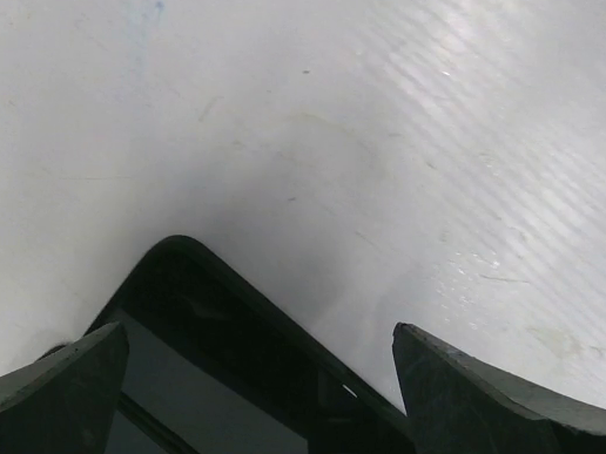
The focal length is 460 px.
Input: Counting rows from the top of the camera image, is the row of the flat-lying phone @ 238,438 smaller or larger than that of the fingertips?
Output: The row number is larger for the flat-lying phone @ 238,438.
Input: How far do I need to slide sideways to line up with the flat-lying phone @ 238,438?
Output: Close to 0.9 cm left.
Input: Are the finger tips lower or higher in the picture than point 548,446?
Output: In the picture, the finger tips appear higher than point 548,446.
